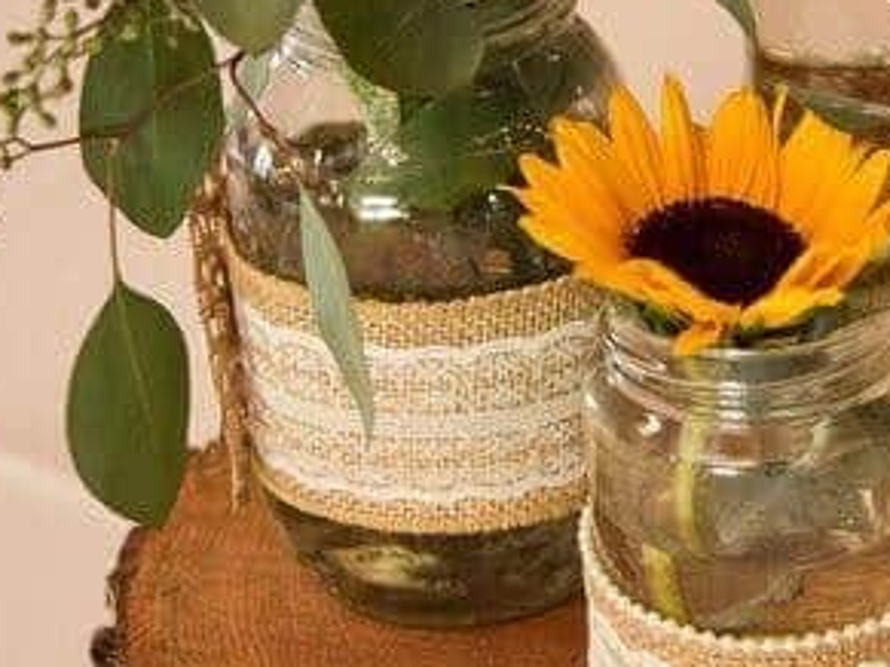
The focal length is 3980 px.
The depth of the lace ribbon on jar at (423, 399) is one hundred five centimetres.
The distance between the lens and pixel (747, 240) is ninety-four centimetres.
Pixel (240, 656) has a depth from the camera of one hundred ten centimetres.
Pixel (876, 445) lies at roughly ninety-six centimetres from the camera.
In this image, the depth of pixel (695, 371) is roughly ninety-four centimetres.
